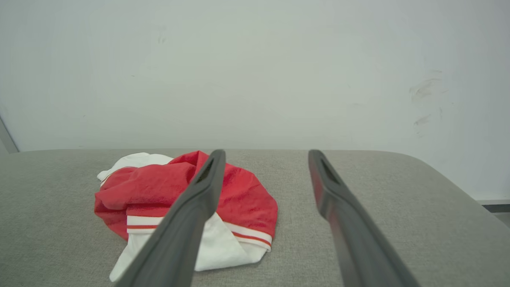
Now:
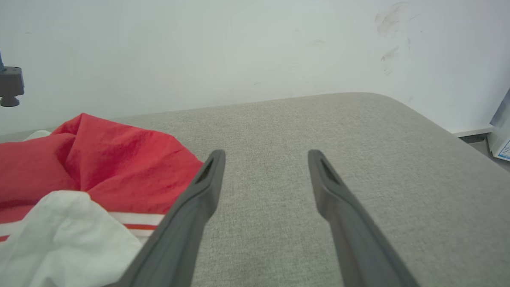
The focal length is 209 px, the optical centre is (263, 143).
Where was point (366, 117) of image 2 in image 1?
[397, 176]
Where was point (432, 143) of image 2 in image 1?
[453, 206]
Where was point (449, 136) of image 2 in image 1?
[471, 203]
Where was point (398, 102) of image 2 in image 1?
[427, 166]
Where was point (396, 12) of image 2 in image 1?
[428, 86]
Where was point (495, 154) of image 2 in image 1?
out of view
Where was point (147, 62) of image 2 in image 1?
[216, 108]
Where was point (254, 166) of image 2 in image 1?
[305, 204]
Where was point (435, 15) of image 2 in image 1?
[465, 91]
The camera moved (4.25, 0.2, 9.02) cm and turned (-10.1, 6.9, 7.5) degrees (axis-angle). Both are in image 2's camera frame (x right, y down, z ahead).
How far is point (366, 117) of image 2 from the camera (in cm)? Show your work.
Same point in image 1: (397, 176)
Lens distortion: small
With the camera's turn undone = (397, 176) rotated by (10.1, -6.9, -7.5) degrees = (364, 123)
Parallax in y = 123 − 117 = 6 px, too small to triangulate
Depth ≈ 32.6 cm
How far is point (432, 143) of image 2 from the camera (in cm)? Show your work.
Same point in image 1: (453, 206)
Lens distortion: too large to triangulate
Depth ≈ 27.0 cm
